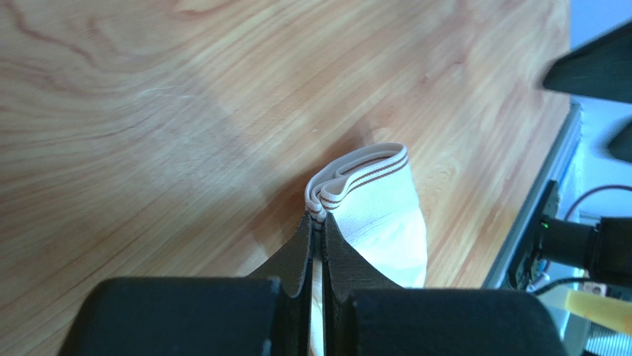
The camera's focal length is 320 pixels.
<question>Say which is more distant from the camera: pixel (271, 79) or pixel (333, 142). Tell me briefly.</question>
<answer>Pixel (333, 142).</answer>
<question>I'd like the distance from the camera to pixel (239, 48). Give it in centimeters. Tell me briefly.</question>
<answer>13.0 centimetres from the camera.</answer>
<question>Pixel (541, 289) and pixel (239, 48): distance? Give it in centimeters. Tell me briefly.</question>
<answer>Best guess: 55.0 centimetres.</answer>
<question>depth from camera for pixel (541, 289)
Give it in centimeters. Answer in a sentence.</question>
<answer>Its depth is about 47.8 centimetres.</answer>
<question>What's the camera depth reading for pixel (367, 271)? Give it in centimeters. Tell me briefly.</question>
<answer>8.4 centimetres.</answer>
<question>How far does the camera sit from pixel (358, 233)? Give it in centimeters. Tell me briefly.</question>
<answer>Estimated at 16.0 centimetres.</answer>
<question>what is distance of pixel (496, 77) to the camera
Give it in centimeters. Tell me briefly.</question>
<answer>Estimated at 31.6 centimetres.</answer>
